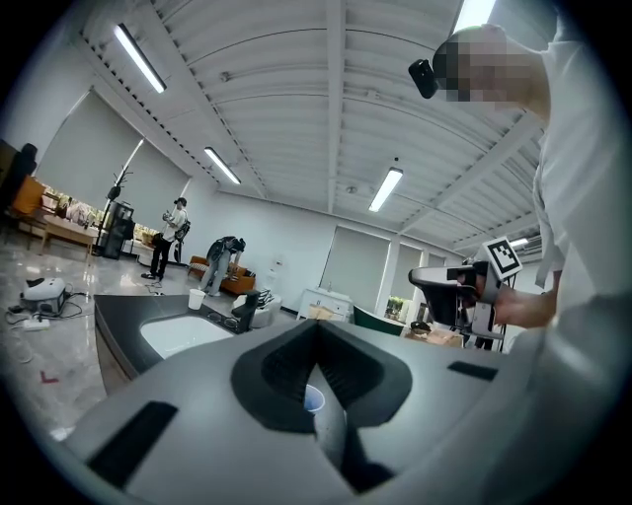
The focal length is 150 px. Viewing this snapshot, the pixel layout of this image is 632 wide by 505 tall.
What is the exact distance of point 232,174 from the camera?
269.3cm

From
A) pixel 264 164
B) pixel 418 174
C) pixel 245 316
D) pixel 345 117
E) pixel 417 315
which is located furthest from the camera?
pixel 417 315

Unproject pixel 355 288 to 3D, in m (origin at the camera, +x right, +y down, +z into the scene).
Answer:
(0.972, 0.976, 3.592)

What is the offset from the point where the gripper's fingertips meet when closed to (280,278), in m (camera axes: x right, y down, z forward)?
(-0.908, 0.675, 3.514)

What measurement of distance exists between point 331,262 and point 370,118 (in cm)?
306.4

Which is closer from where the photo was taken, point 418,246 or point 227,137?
point 227,137

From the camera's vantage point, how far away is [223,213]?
13.132 feet

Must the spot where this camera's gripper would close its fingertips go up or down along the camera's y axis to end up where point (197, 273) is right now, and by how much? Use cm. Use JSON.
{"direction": "down", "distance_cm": 55.3}

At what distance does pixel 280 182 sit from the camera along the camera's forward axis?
3320 mm

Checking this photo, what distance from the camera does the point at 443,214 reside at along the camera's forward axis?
8.061ft

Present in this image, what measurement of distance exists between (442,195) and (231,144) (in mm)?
3749

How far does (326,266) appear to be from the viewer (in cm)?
373.8

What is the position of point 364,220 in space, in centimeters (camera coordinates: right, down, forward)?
(119.8, -73.2, 360.4)

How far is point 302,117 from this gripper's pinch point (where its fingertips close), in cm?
226.6

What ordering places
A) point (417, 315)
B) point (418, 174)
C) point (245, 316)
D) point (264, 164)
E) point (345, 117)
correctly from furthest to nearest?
point (417, 315) > point (264, 164) > point (418, 174) > point (345, 117) > point (245, 316)

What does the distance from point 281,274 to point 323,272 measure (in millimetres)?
1041

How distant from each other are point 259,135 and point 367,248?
11.223ft

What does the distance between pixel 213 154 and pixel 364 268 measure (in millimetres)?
4070

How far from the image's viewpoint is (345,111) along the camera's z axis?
1341 millimetres

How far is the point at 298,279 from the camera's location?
362.1 centimetres

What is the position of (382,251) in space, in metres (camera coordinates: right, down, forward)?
(1.736, 0.039, 3.758)

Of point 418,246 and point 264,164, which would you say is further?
point 418,246

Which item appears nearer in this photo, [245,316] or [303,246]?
[245,316]

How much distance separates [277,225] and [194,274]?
2552mm

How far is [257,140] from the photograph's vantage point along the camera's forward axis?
2095 millimetres

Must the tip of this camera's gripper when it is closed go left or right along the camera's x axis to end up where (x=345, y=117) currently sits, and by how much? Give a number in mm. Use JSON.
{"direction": "right", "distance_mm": 326}

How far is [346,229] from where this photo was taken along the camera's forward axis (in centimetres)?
392.3
